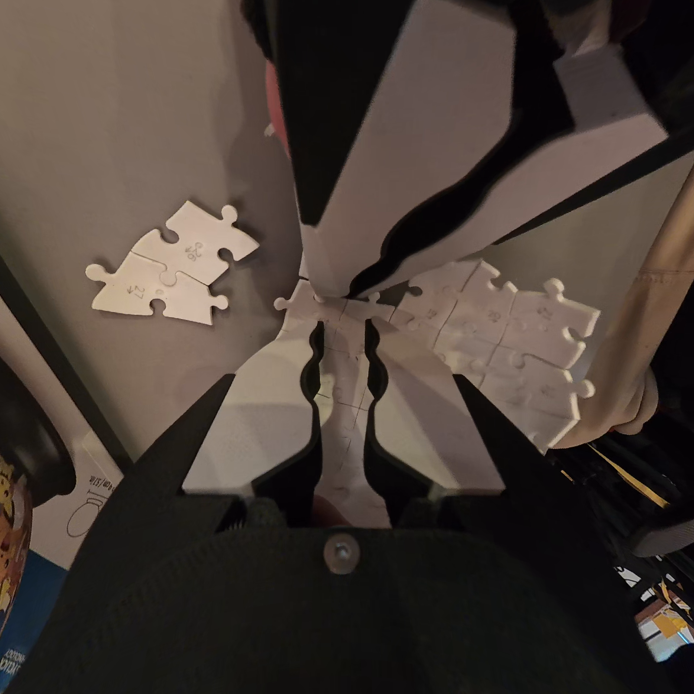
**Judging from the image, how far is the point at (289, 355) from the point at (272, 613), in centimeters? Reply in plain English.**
The Euclidean distance from the point at (289, 355) to the point at (272, 613) measures 6.9 cm.

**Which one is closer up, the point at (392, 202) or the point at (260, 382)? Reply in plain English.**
Out of the point at (392, 202) and the point at (260, 382), closest to the camera is the point at (392, 202).

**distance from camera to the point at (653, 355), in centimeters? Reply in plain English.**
The distance from the camera to the point at (653, 355) is 27.5 cm.

